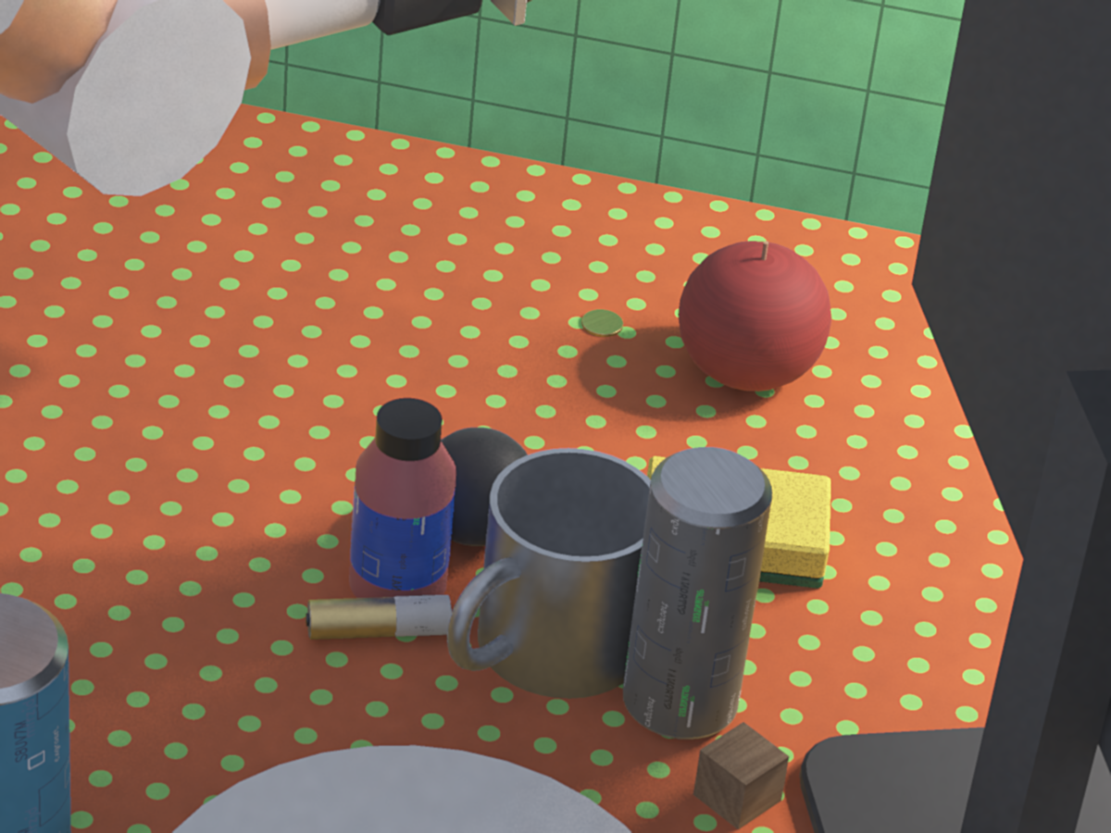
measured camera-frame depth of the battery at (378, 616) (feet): 5
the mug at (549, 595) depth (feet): 5
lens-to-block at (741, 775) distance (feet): 5
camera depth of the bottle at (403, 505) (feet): 5
